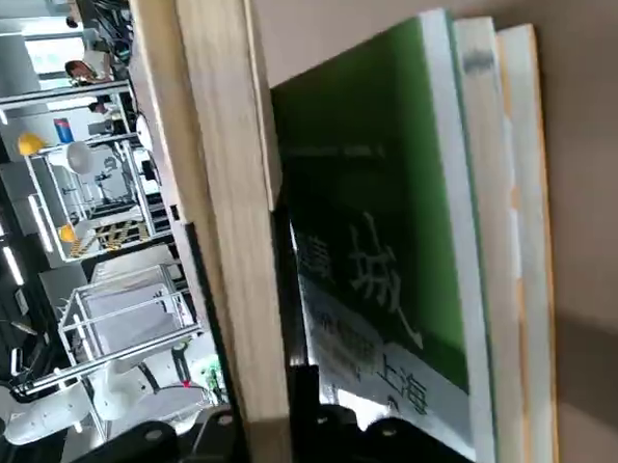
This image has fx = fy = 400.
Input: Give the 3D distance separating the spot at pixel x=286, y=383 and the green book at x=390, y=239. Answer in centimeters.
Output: 6.9 cm.
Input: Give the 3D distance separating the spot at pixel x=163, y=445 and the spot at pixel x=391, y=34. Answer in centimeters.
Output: 12.4 cm.
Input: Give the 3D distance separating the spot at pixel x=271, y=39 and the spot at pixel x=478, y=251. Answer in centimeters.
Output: 24.7 cm.
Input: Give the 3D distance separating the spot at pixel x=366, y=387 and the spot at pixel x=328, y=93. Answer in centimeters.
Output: 14.6 cm.
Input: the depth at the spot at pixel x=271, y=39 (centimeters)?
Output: 29.9 cm.
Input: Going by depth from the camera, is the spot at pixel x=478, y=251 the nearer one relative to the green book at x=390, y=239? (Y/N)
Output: Y.
